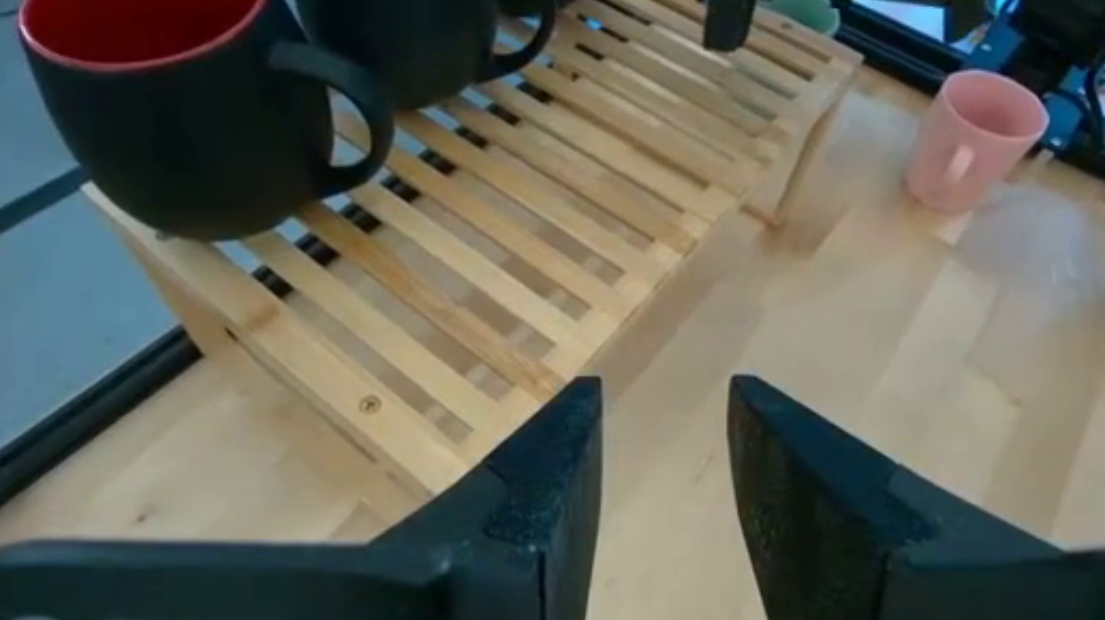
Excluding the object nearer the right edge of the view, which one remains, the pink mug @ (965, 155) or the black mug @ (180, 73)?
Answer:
The black mug
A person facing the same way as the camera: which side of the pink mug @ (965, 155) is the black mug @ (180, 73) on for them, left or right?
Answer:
Left
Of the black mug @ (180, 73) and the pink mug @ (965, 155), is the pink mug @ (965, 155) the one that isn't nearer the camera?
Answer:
Yes
